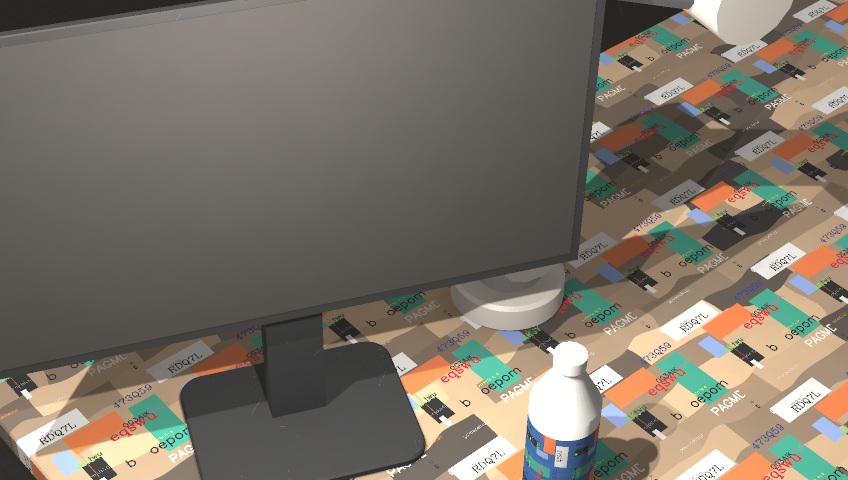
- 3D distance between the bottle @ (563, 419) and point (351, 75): 1.2 ft
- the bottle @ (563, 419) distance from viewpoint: 4.3 ft
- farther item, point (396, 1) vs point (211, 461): point (211, 461)
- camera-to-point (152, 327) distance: 4.4 ft
